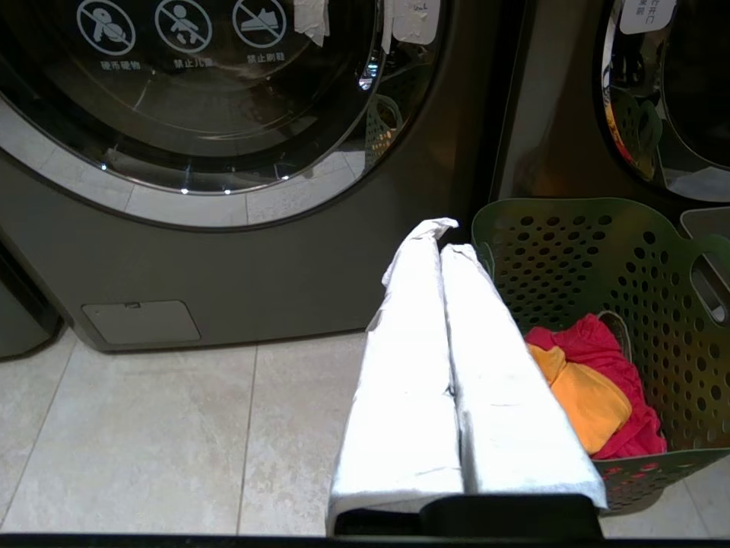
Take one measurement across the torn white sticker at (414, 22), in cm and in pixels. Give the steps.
Actual size: about 4.7 cm
Endpoints: (393, 22), (437, 22)
Size in the image = 437 - 393 = 44 px
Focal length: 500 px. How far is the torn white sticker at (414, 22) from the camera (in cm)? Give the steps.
Distance = focal length * actual size / size in the image = 500 * 4.7 / 44 = 53.4 cm
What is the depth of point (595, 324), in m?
0.74
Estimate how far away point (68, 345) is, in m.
0.88
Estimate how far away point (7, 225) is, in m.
0.65
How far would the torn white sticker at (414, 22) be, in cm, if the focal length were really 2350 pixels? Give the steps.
Distance = focal length * actual size / size in the image = 2350 * 4.7 / 44 = 251.0 cm
